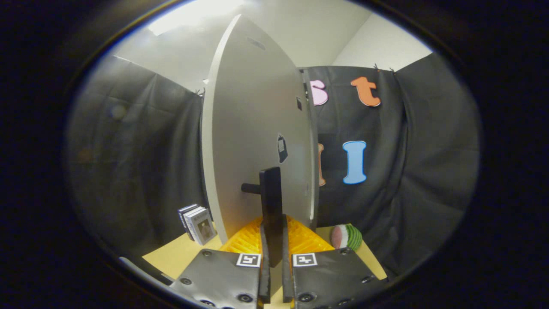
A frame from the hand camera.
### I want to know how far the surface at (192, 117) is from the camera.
Around 38.4 inches.

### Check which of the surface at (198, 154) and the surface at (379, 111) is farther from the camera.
The surface at (198, 154) is farther.

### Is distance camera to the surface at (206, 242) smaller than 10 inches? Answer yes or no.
no

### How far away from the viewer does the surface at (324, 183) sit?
Approximately 33.8 inches.

